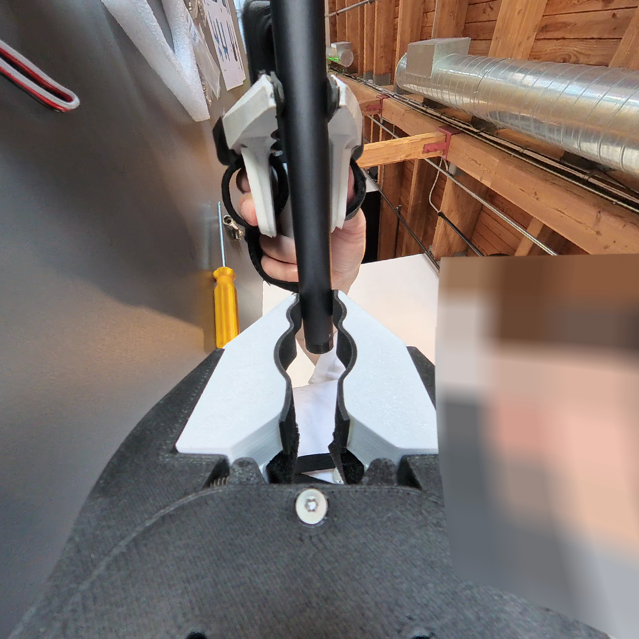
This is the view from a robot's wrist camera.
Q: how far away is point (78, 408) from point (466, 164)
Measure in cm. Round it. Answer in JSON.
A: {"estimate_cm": 319}
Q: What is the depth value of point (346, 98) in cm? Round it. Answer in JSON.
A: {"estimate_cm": 9}
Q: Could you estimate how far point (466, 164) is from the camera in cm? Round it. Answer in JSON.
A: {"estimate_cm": 251}
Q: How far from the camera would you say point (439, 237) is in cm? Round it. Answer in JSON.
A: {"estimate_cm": 348}
